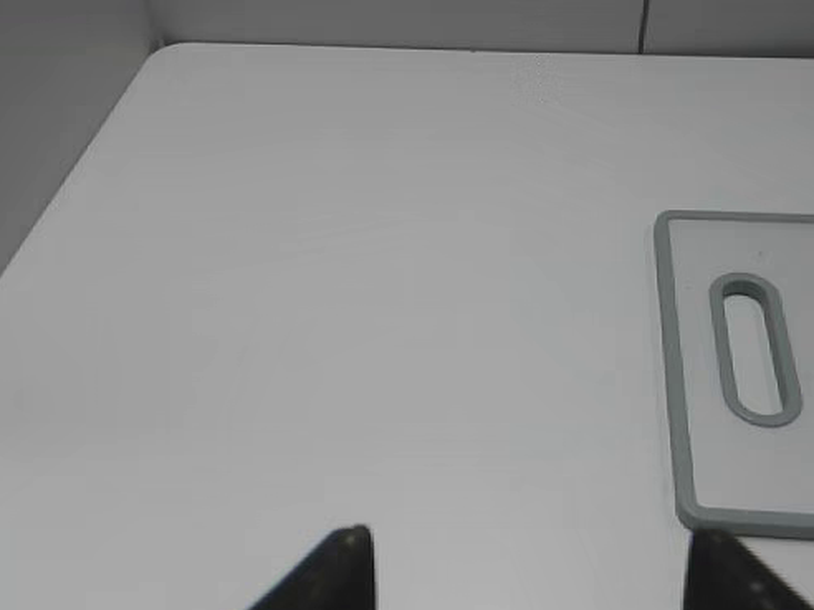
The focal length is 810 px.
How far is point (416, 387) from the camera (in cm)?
43.4
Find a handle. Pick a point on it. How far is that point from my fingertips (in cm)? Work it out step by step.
Where the fingertips would meet: pixel (529, 590), depth ≈ 12.0 cm
Handle: pixel (746, 285), depth ≈ 47.8 cm
Ahead = object depth - fingertip depth = 47.8 - 12.0 = 35.8 cm
Right of the fingertips ≈ 13.4 cm
Down from the fingertips ≈ -8.3 cm
Straight-line distance = √(ahead² + right² + down²) = √(35.8² + 13.4² + (-8.3)²) = 39.1 cm
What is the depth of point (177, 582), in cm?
36.3
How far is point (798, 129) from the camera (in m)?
0.586
